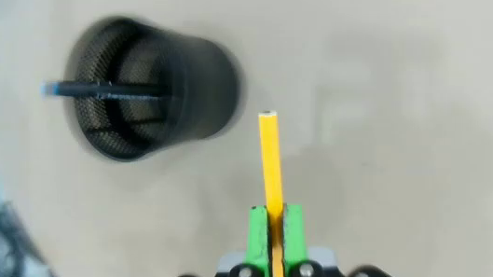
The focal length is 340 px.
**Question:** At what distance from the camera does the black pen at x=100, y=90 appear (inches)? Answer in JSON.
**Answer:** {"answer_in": 6.9}

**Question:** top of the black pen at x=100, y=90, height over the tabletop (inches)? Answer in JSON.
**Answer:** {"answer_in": 4.0}

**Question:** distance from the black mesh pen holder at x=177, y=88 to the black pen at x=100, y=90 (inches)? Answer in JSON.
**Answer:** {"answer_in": 2.1}

